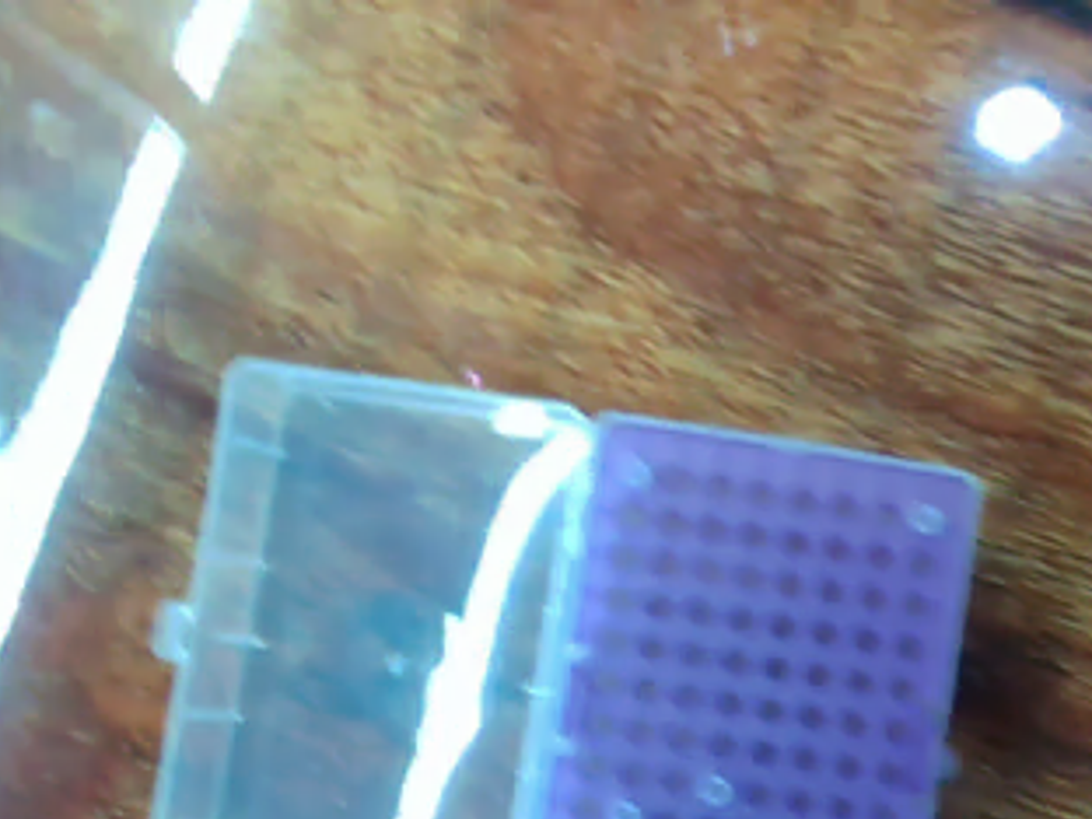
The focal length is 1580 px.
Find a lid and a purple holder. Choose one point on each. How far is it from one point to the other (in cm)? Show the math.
Lid: at (355, 631), depth ≈ 37.8 cm
Purple holder: at (775, 565), depth ≈ 33.3 cm
Difference across the image ≈ 10.1 cm
Depth difference = 37.8 - 33.3 = 4.5 cm
Straight-line distance = √(difference across the image² + depth difference²) = √(10.1² + 4.5²) = 11.1 cm
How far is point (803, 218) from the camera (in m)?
0.38
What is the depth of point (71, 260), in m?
0.39
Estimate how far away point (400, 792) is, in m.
0.38
